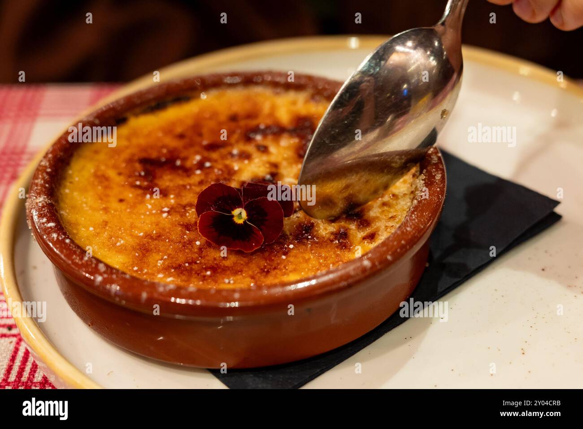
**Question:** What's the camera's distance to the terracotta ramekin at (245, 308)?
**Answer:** 23.4 centimeters

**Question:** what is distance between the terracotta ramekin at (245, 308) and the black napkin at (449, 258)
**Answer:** 8.0 centimeters

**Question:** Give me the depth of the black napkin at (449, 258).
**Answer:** 28.1 centimeters

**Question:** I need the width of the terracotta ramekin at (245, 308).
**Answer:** 10.7 centimeters

